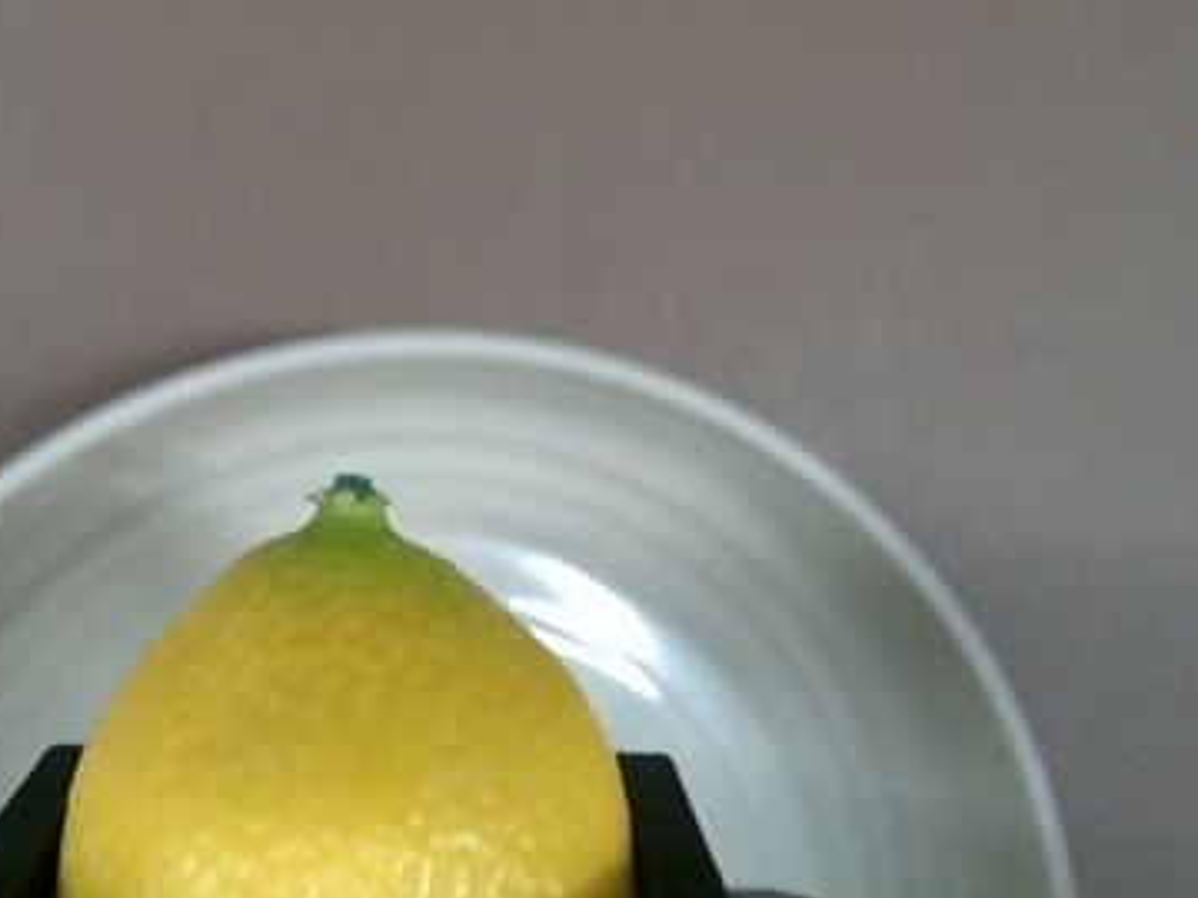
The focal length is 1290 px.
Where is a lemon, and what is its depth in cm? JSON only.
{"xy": [347, 846], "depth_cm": 10.9}
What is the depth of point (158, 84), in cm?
20.0
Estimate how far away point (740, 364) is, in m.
0.214
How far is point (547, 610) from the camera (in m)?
0.196
